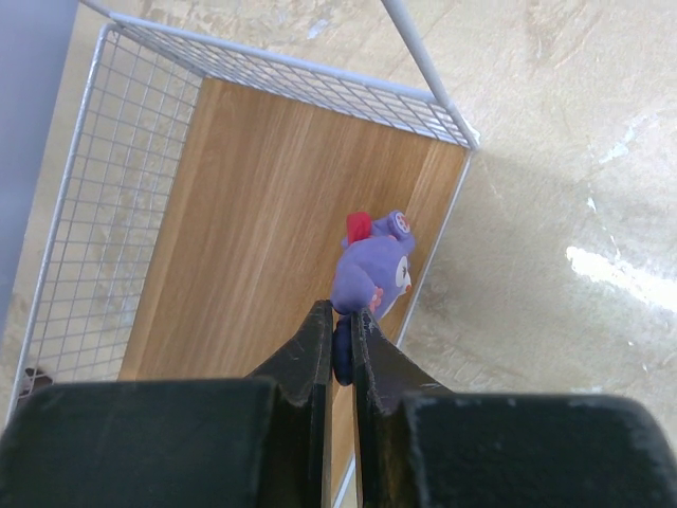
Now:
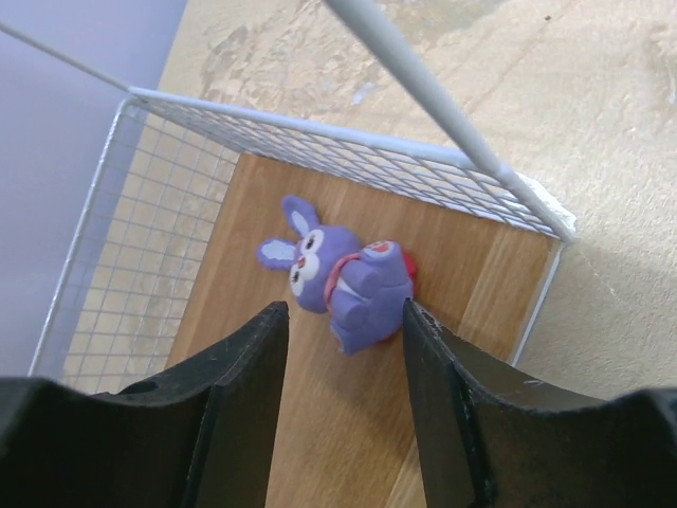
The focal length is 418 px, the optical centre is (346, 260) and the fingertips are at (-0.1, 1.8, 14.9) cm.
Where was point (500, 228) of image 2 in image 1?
[433, 141]
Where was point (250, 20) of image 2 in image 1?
out of view
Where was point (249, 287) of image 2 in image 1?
[228, 196]
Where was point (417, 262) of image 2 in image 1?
[375, 168]
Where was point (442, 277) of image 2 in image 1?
[393, 178]
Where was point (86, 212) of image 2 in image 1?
[78, 131]
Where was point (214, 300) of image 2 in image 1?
[193, 209]
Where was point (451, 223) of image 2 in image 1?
[398, 139]
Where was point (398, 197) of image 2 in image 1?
[357, 119]
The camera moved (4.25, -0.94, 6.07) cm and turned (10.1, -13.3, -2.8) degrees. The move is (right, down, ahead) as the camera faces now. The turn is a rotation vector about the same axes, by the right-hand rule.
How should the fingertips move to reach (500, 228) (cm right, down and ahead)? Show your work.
In image 1: (433, 141)
Lens distortion: small
With the camera's turn undone = (433, 141) rotated by (-10.1, 13.3, 2.8) degrees = (541, 219)
Parallax in x = 541 − 500 = 41 px
Pixels from centre = 541 − 346 = 195 px
Depth = (focal length × move right − pixels from centre × move ahead) / parallax = (418 × 4.25 − 195 × 6.07) / 41 = (1776.5 − 1183.65) / 41 = 592.85 / 41 = 14.5 cm
Right of the camera = (x − centre x) × depth / focal length = (500 − 346) × 14.5 / 418 = 5.3 cm
Down from the camera = (y − centre y) × depth / focal length = (228 − 260) × 14.5 / 418 = -1.1 cm
From the fingertips = (right, down, depth) − fingertips = (5.3, -1.1, 14.5) − (-0.1, 1.8, 14.9) = (5.4, -2.9, -0.4) cm
Is that point where the fingertips would close? no
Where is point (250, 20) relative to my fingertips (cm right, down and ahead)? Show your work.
In image 1: out of view, so can't triangulate
Depth by eye ≈ 30.2 cm
Right of the camera ≈ -7.1 cm
Down from the camera ≈ -17.6 cm
From the fingertips = (right, down, depth) − fingertips = (-7.1, -17.6, 30.2) − (-0.1, 1.8, 14.9) = (-7.0, -19.4, 15.3) cm
Is that point where the fingertips would close? no
